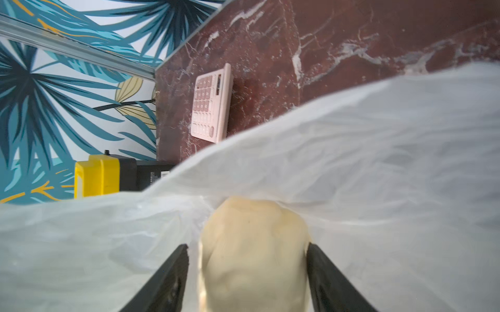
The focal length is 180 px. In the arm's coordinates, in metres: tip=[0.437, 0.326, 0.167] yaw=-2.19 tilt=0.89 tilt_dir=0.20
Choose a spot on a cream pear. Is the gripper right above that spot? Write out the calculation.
Cream pear: at (254, 259)
Spot straight below the gripper: (247, 253)
Gap right in the image: about 0.010 m
Gap up in the image: about 0.001 m
Image right, in the arm's axes = (cos(yaw), sin(yaw)) = (cos(-2.19), sin(-2.19)) = (-0.580, -0.814)
Image up, in the arm's axes = (-sin(yaw), cos(yaw)) = (0.814, -0.580)
Move = gap right * image right + gap up * image up = 0.010 * (-0.580, -0.814) + 0.001 * (0.814, -0.580) = (-0.005, -0.009) m
Goal = tip + move = (0.437, 0.326) + (-0.005, -0.009) = (0.432, 0.317) m
Distance to move = sqrt((-0.005)^2 + (-0.009)^2) = 0.010 m
Lined up (within 0.02 m)? 0.010 < 0.02, so yes
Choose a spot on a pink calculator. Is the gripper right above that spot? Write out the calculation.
Pink calculator: at (212, 102)
Spot straight below the gripper: (247, 253)
Gap right in the image: about -0.187 m
Gap up in the image: about 0.157 m
Image right, in the arm's axes = (cos(yaw), sin(yaw)) = (cos(-2.19), sin(-2.19)) = (-0.580, -0.814)
Image up, in the arm's axes = (-sin(yaw), cos(yaw)) = (0.814, -0.580)
Move = gap right * image right + gap up * image up = -0.187 * (-0.580, -0.814) + 0.157 * (0.814, -0.580) = (0.236, 0.061) m
Goal = tip + move = (0.437, 0.326) + (0.236, 0.061) = (0.673, 0.387) m
Distance to move = sqrt(0.236^2 + 0.061^2) = 0.244 m
Lined up (within 0.02 m)? 0.244 >= 0.02, so no
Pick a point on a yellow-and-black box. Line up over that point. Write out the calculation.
Yellow-and-black box: at (102, 175)
Spot straight below the gripper: (247, 253)
Gap right in the image: about -0.335 m
Gap up in the image: about 0.033 m
Image right, in the arm's axes = (cos(yaw), sin(yaw)) = (cos(-2.19), sin(-2.19)) = (-0.580, -0.814)
Image up, in the arm's axes = (-sin(yaw), cos(yaw)) = (0.814, -0.580)
Move = gap right * image right + gap up * image up = -0.335 * (-0.580, -0.814) + 0.033 * (0.814, -0.580) = (0.221, 0.254) m
Goal = tip + move = (0.437, 0.326) + (0.221, 0.254) = (0.658, 0.580) m
Distance to move = sqrt(0.221^2 + 0.254^2) = 0.337 m
Lined up before the move (within 0.02 m)? 0.337 >= 0.02, so no
